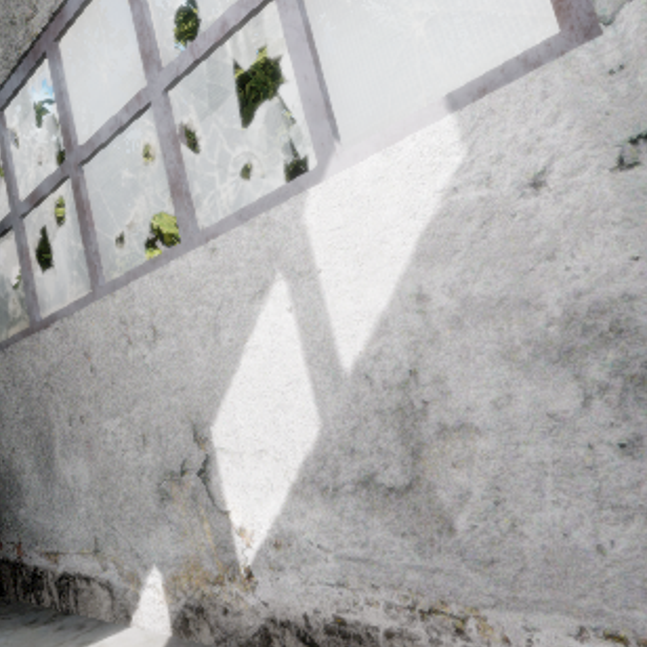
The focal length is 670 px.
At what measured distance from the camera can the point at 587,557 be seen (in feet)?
9.64

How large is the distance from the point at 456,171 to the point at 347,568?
2150mm

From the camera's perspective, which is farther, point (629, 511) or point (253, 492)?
point (253, 492)

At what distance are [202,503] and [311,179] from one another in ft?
7.60

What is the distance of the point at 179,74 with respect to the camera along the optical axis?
4.35 m

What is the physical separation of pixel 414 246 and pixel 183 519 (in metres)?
2.68

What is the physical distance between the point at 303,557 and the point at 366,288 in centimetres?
163

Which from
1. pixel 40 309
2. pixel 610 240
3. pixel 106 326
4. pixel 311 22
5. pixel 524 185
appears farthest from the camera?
pixel 40 309

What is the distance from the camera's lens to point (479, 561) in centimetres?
325

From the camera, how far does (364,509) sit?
365cm

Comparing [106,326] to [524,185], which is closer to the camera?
[524,185]

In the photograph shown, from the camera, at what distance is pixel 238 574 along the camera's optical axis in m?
4.38

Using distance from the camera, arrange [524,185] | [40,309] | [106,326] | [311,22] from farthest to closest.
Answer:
1. [40,309]
2. [106,326]
3. [311,22]
4. [524,185]

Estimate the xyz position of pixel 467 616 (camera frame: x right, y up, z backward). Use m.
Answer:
(0.62, -1.33, -3.32)

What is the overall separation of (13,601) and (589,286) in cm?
671

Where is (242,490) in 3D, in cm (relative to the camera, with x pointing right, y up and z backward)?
(-54, -105, -428)

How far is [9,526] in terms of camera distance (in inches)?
271

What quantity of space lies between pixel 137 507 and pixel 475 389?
309cm

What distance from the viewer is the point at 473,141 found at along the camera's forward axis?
3.04 m

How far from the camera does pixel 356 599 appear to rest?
3752 millimetres

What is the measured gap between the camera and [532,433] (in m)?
3.02

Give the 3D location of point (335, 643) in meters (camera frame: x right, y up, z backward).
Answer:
(0.03, -1.76, -3.89)

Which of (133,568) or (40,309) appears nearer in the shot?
(133,568)
